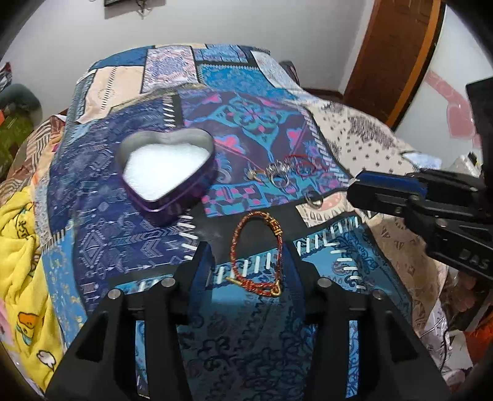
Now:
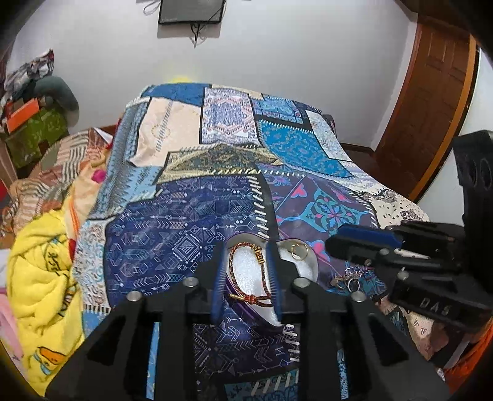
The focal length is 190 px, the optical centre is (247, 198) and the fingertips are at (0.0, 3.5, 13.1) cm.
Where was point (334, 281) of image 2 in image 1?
[252, 174]
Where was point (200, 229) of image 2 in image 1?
[114, 143]
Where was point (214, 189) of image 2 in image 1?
[130, 112]
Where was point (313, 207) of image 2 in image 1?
[226, 108]
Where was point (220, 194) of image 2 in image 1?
[135, 114]
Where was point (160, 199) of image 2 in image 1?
[88, 132]
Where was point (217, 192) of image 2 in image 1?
[133, 114]
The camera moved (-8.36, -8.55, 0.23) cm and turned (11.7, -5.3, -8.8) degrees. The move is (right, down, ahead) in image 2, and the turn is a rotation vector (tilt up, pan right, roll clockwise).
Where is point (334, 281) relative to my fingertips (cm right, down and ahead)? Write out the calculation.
In image 1: (252, 174)
Lens distortion: too large to triangulate
Depth by eye ≈ 20.3 cm
Right of the camera ≈ 11.0 cm
Down from the camera ≈ 10.3 cm
From the fingertips = (right, down, depth) − fingertips = (11.0, 10.3, 20.3) − (0.0, 3.5, 13.1) = (11.0, 6.8, 7.2) cm
Between the fingers? no
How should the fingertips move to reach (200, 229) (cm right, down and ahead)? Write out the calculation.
In image 1: (114, 143)
Lens distortion: too large to triangulate
Depth by eye ≈ 21.1 cm
Right of the camera ≈ -5.4 cm
Down from the camera ≈ 3.5 cm
From the fingertips = (right, down, depth) − fingertips = (-5.4, 3.5, 21.1) − (0.0, 3.5, 13.1) = (-5.4, 0.0, 8.0) cm
Between the fingers? no
